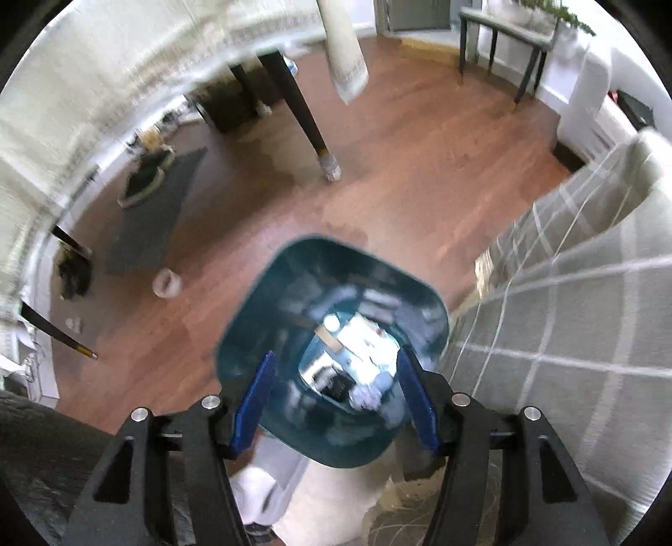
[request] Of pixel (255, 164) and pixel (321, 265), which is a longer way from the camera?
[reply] pixel (255, 164)
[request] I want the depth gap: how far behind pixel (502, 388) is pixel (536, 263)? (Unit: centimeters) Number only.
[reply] 7.6
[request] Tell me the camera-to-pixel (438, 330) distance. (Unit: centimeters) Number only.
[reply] 27.2
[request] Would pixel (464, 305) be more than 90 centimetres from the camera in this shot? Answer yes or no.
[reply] no
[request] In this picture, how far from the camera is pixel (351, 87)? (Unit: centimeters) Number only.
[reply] 37.2
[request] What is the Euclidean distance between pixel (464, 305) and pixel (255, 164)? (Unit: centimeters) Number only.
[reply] 76.5
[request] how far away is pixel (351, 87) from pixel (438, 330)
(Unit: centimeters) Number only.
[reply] 43.2
